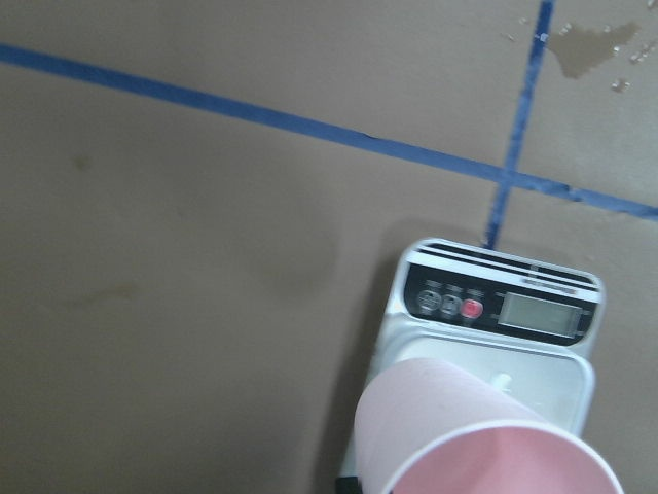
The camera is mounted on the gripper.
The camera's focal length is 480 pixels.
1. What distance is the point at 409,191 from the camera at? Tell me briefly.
Close to 31.0cm.
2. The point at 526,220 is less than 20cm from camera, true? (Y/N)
N
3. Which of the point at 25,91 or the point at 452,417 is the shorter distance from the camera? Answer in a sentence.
The point at 452,417 is closest.
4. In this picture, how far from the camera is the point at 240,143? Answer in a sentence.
It's about 28.6cm away.
